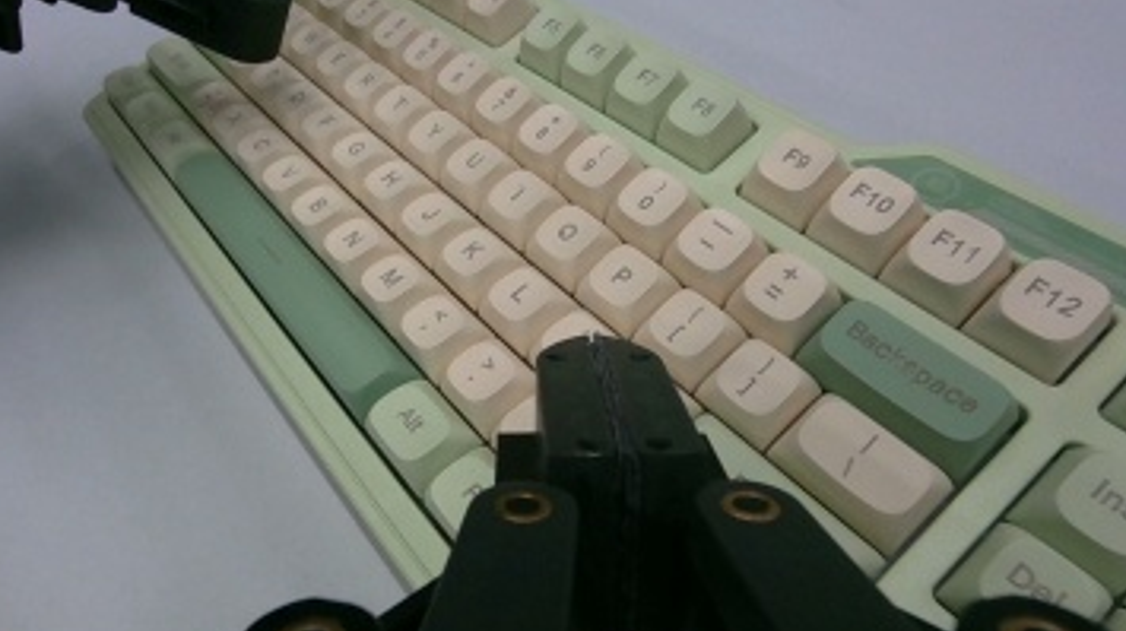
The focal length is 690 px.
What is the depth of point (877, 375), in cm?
12.9
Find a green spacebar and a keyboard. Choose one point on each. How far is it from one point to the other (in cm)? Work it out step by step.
Green spacebar: pixel (337, 337), depth: about 16.5 cm
Keyboard: pixel (474, 185), depth: about 18.2 cm
Offset across the image: about 5.1 cm
Depth offset = 18.2 - 16.5 = 1.7 cm
Total distance = sqrt(offset across the image^2 + depth offset^2) = sqrt(5.1^2 + 1.7^2) = 5.4 cm
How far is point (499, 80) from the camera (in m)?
0.196
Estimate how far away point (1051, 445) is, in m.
0.122
